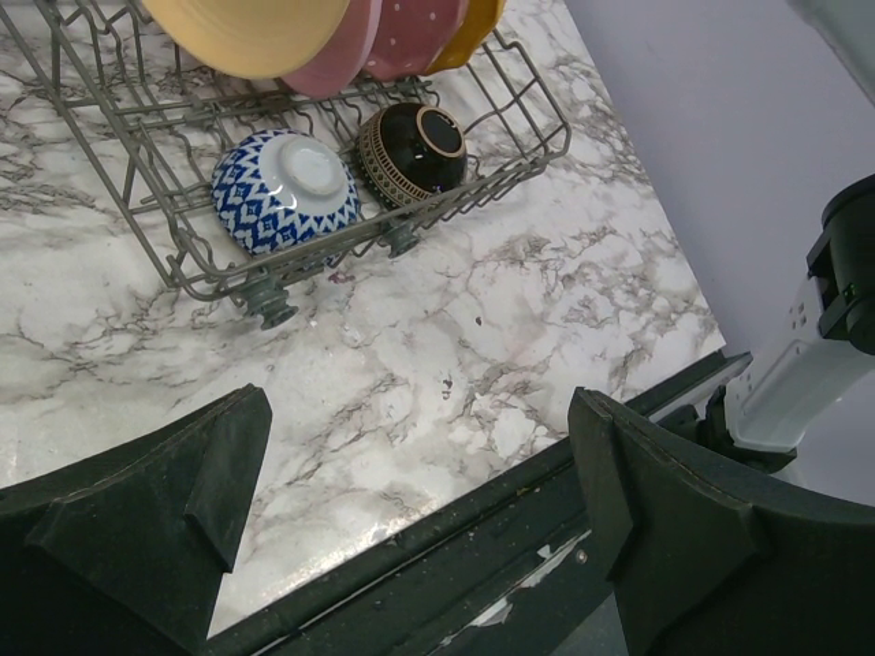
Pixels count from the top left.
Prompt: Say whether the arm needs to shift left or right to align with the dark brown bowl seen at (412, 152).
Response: Left.

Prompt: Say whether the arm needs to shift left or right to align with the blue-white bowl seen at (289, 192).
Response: Left.

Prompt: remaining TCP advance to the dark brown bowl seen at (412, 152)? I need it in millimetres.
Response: 340 mm.

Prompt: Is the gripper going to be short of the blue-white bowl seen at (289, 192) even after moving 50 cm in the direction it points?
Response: No.

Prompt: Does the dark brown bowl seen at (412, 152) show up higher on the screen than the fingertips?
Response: Yes.

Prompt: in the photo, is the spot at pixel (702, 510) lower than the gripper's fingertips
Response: Yes.

